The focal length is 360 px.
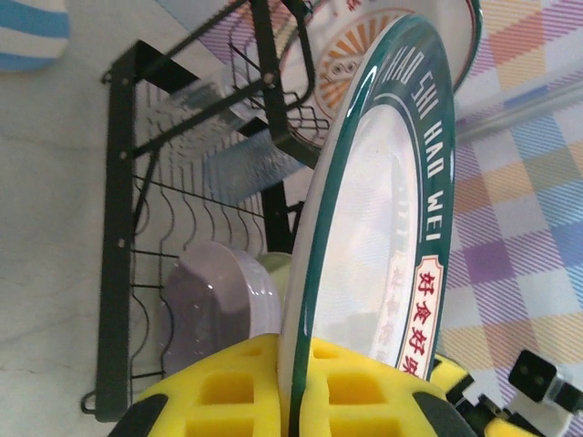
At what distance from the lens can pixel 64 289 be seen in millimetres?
337

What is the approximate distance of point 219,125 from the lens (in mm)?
397

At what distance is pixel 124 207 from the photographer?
0.347 metres

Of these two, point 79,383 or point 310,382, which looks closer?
point 310,382

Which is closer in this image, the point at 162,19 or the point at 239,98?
the point at 239,98

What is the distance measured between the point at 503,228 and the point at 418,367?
0.728 meters

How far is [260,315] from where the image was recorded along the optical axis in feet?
1.016

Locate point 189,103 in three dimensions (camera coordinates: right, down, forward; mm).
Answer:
(-113, -135, 413)

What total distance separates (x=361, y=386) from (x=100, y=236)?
37.9cm

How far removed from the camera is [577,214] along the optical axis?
73.0 centimetres

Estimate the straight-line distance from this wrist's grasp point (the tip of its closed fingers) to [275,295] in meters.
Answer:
0.247

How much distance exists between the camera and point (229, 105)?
298 millimetres

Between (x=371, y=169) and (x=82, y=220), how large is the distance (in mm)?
330

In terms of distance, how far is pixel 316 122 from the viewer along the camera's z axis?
33.1 cm

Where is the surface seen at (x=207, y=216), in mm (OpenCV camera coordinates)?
(-110, -5, 499)

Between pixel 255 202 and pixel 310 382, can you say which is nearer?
pixel 310 382

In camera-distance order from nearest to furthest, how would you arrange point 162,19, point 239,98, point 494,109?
point 239,98
point 162,19
point 494,109

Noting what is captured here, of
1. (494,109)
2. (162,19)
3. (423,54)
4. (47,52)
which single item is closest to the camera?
(423,54)

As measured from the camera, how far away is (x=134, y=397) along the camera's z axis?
362mm

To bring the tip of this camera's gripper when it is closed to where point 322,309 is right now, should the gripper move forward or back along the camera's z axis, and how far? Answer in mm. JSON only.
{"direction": "forward", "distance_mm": 50}

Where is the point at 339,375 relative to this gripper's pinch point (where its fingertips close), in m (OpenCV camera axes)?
(0.010, -0.004, -0.023)

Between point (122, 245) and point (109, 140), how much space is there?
12.9 centimetres

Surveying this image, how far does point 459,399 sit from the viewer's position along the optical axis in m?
0.389

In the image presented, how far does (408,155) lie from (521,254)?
742 mm

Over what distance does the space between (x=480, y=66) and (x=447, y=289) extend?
494mm

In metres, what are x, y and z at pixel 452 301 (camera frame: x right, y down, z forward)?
(0.380, 0.188, 0.814)

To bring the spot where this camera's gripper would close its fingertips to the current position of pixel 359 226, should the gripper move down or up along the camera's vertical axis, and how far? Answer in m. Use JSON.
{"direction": "up", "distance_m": 0.032}
